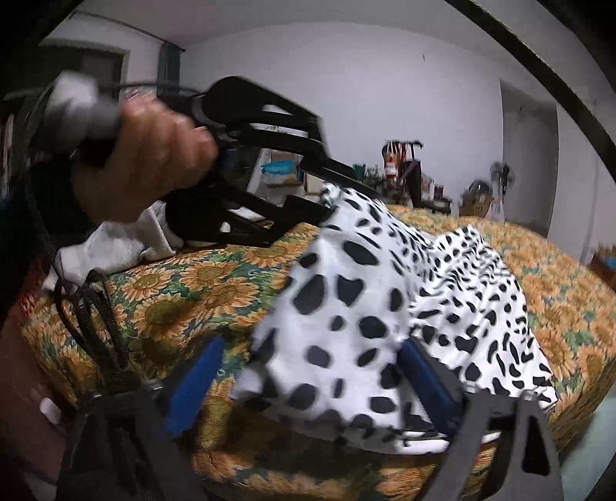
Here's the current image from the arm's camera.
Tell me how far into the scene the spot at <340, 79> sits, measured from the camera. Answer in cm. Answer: 193.1 cm
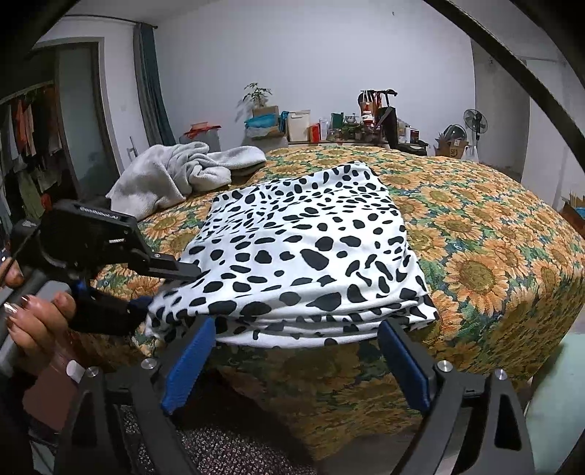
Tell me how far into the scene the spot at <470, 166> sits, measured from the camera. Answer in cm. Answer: 49.6 cm
